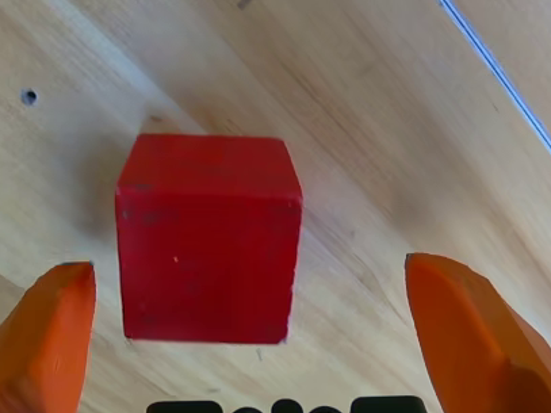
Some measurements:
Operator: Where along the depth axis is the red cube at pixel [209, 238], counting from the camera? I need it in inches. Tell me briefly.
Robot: The camera is 4.5 inches from the red cube at pixel [209, 238].
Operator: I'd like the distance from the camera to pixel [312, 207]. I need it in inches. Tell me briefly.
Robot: The camera is 6.3 inches from pixel [312, 207].
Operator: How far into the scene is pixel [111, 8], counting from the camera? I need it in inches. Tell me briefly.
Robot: Pixel [111, 8] sits about 5.2 inches away.
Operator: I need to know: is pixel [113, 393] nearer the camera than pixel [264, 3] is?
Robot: No.
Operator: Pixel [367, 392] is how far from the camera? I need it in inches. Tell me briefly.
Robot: Estimated at 7.6 inches.
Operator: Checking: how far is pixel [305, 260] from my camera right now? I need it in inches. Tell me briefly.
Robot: 6.6 inches.
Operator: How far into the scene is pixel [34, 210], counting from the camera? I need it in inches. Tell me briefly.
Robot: The camera is 5.9 inches from pixel [34, 210].
